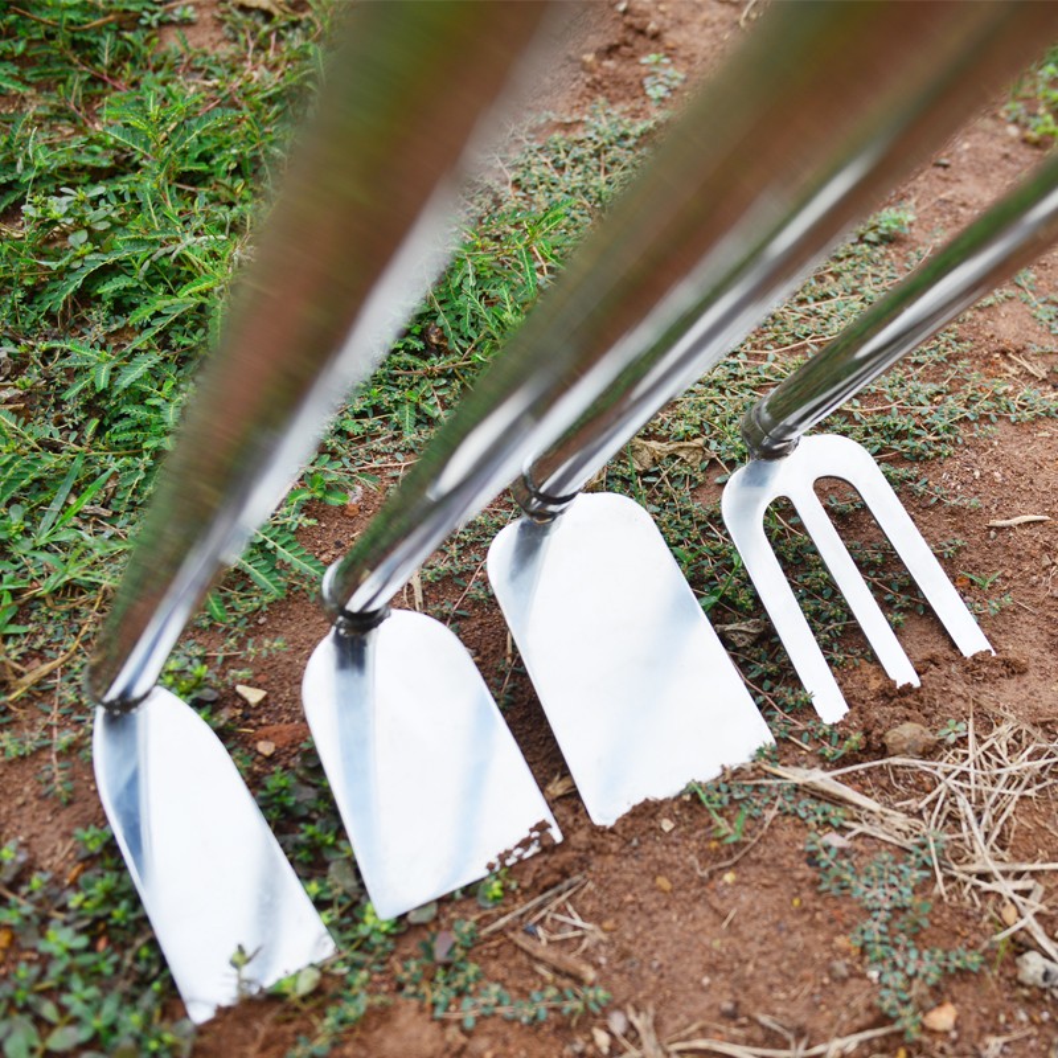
Is the distance from the camera to pixel (813, 394) greater than the distance to pixel (1015, 445)? True or false?
Answer:
false
How far off is pixel (813, 394) from the fork tine located at (776, 585)? In cm, please. Just the number.
Answer:
12.0
How far is the low green weed located at (893, 926) from where the picture was taken? In cm, please. Just the number.
Answer:
87.4
